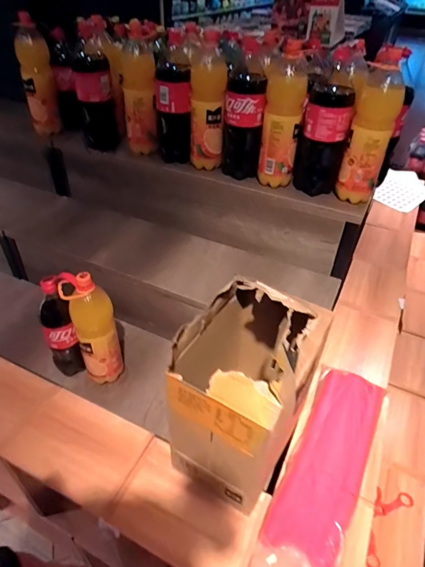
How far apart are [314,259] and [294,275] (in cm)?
7.4

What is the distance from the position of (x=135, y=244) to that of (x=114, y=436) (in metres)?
0.549

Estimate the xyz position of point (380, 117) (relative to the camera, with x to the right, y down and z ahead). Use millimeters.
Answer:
(373, -367, 849)

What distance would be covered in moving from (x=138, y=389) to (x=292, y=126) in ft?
2.530

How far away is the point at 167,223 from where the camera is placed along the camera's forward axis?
1229 millimetres

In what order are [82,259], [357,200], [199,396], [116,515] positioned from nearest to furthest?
[199,396]
[116,515]
[357,200]
[82,259]

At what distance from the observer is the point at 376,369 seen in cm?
108.7

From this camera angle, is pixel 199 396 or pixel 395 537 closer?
pixel 199 396

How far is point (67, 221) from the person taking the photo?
112.8 cm

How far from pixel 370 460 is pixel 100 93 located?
1176 millimetres

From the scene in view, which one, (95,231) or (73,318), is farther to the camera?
(95,231)

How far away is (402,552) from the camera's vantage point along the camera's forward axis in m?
1.004

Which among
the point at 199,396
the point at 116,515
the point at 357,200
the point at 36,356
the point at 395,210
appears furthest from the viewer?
the point at 395,210

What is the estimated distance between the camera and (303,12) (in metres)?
1.094

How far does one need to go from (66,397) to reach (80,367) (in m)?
0.082

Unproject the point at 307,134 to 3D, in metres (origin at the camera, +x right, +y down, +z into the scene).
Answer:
(0.229, -0.358, 0.919)

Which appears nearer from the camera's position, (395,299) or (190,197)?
(190,197)

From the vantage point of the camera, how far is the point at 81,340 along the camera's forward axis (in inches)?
35.57

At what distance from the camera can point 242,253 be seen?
1.148m

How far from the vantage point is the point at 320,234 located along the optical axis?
1.016 metres

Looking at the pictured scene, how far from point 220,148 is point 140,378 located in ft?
2.198

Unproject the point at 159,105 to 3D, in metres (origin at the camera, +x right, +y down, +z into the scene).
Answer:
(-0.142, -0.478, 1.031)

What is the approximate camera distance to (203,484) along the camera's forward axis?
82.7 centimetres
